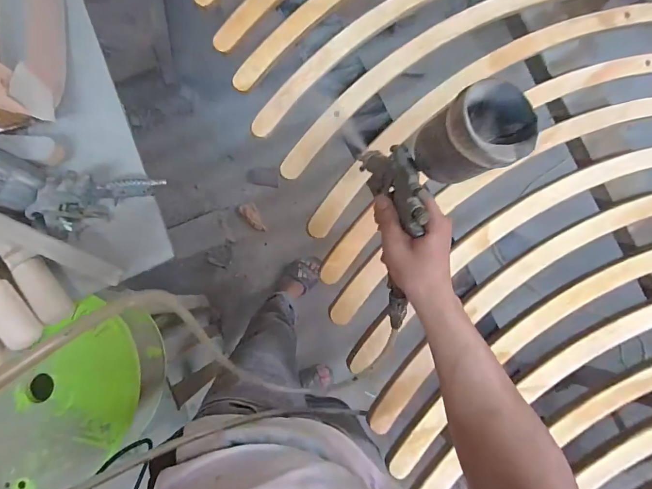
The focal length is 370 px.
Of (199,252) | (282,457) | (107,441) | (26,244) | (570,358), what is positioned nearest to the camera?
(282,457)

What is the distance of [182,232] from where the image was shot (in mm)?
1289

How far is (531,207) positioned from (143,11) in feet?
5.93

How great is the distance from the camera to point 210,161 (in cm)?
137.8

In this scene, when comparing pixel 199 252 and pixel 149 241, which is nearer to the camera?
pixel 149 241

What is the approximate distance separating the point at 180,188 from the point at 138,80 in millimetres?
497

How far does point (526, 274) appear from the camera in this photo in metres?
0.69

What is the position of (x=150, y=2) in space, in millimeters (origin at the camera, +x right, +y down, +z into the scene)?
(-795, -1099, 1550)

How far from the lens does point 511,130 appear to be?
365 millimetres

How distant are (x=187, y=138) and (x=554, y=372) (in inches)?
52.56

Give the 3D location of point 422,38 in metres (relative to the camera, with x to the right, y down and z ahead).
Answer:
(0.181, -0.390, 0.675)

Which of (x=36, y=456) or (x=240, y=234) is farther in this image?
(x=240, y=234)

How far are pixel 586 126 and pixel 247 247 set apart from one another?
1052mm

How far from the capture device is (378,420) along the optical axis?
641 mm

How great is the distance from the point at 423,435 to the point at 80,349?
1.898ft

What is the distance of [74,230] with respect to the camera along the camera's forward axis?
563 millimetres

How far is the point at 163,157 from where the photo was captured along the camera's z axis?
4.567 feet

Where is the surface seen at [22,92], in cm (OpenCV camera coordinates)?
(-42.9, -21.5, 48.3)

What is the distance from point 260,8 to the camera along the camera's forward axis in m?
0.64

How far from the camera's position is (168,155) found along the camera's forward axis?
138.9 centimetres

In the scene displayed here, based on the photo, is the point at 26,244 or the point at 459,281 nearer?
the point at 26,244

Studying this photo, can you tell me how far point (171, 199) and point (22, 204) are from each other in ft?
2.90

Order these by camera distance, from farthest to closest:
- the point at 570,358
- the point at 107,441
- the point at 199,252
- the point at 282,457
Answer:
the point at 199,252, the point at 570,358, the point at 107,441, the point at 282,457
